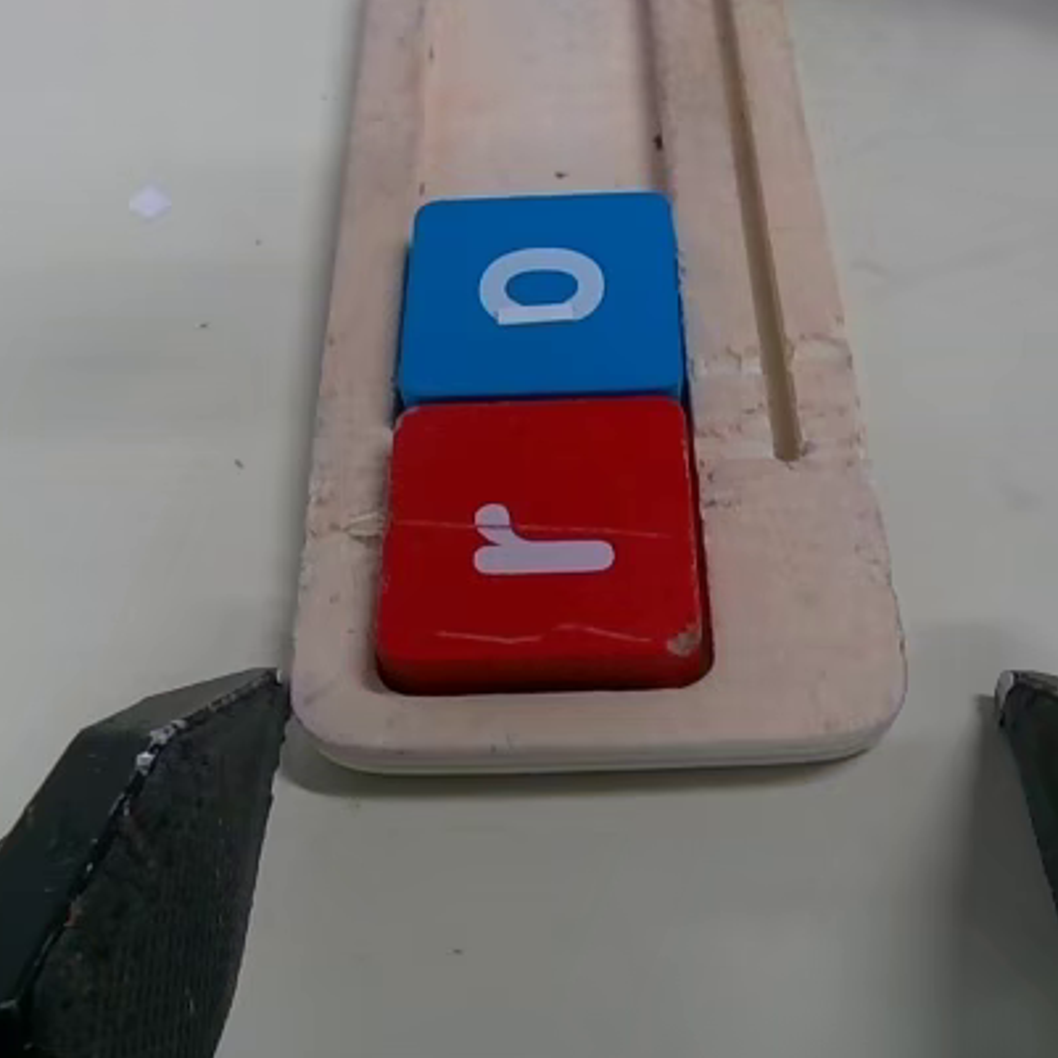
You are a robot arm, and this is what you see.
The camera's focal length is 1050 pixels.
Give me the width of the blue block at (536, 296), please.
1.1 in, roughly.

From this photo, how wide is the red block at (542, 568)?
Approximately 1.1 in.

